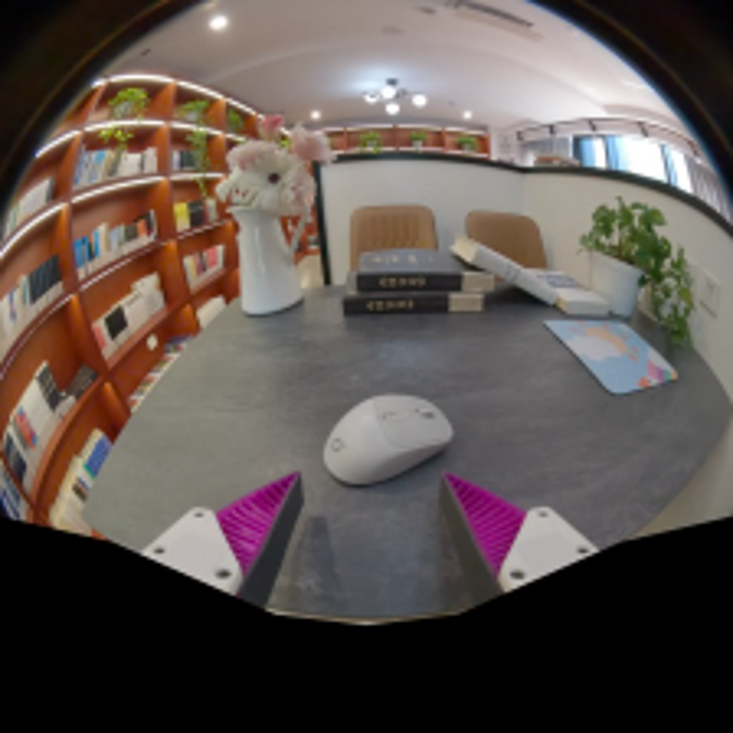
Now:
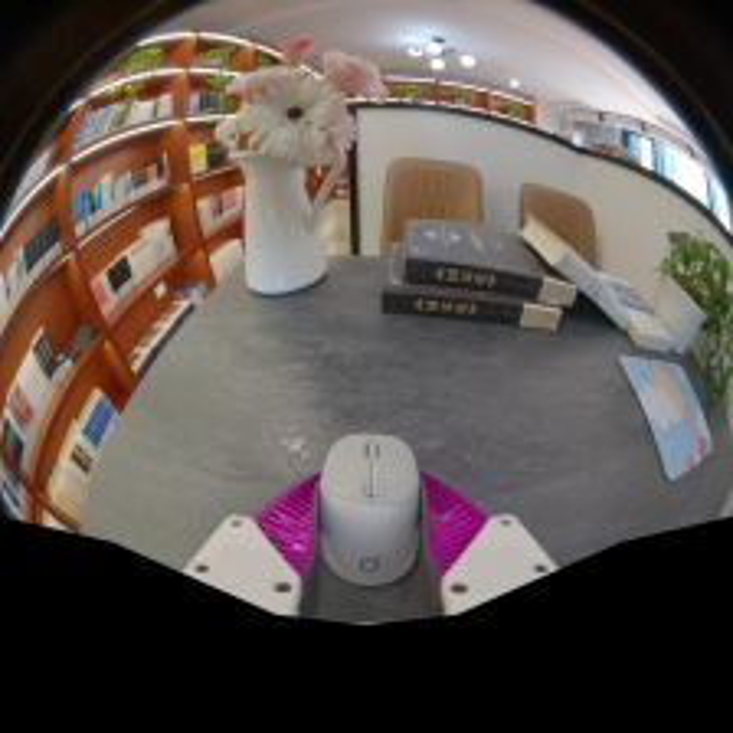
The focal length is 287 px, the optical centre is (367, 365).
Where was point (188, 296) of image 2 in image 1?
[178, 348]
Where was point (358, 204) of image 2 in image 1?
[328, 253]
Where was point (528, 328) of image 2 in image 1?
[458, 312]
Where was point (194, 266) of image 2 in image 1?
[183, 320]
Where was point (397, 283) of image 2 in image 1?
[353, 293]
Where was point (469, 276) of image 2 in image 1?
[404, 281]
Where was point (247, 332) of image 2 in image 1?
[246, 337]
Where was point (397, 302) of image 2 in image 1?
[354, 306]
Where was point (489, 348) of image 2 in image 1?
[424, 326]
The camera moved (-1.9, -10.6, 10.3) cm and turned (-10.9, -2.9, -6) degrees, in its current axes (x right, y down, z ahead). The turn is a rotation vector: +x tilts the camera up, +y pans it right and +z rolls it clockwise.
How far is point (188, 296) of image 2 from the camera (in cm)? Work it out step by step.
In image 1: (178, 348)
Lens distortion: too large to triangulate
Estimated depth: about 153.6 cm
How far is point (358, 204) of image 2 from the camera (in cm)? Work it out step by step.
In image 1: (328, 253)
Lens distortion: too large to triangulate
Estimated depth: about 120.2 cm
